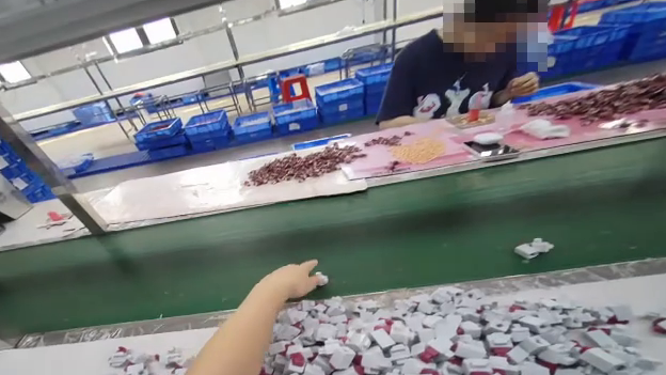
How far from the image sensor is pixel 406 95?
1.322m

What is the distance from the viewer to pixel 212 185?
3.292 feet

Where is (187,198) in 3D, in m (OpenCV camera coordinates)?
(-0.408, 0.029, 0.929)

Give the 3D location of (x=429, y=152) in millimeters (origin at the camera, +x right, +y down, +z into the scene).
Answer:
(227, -99, 992)

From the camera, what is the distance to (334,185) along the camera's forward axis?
0.867m

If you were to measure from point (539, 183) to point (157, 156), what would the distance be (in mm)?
3813

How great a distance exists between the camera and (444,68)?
4.304 feet

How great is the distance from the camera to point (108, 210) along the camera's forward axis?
91.7 cm

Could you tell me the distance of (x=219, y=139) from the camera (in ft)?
12.932

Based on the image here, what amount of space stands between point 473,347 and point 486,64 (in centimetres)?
123.0

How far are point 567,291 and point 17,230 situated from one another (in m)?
1.347

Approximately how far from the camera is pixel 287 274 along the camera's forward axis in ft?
1.262

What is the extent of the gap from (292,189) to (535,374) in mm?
673

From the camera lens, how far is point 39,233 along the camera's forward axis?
856 millimetres

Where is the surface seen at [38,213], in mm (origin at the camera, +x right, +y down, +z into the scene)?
(-1010, 87, 1017)

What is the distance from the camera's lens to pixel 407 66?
4.374 feet
